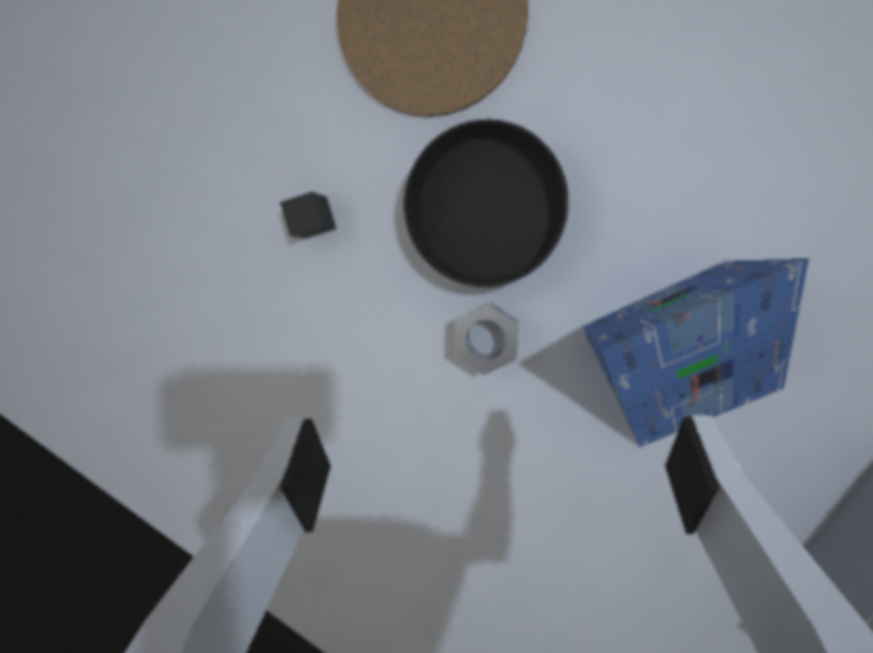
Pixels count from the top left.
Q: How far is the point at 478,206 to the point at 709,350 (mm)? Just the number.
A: 131
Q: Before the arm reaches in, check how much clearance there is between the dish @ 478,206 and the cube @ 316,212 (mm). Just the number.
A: 44
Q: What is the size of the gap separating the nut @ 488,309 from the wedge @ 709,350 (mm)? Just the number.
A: 33
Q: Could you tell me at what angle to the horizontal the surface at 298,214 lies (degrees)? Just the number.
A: 0
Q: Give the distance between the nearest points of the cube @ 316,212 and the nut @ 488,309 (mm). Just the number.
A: 84
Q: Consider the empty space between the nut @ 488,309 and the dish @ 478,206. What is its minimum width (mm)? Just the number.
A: 9
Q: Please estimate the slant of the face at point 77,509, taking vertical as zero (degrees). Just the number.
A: 0
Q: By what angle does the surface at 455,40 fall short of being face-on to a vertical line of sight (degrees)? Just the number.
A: 0
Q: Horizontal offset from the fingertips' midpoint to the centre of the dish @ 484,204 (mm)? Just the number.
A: 80
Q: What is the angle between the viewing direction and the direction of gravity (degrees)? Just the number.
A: 13
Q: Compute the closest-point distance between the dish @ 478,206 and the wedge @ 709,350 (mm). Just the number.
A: 39
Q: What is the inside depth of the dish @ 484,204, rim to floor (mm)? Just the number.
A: 18
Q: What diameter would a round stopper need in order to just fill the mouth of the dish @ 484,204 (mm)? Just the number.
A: 78
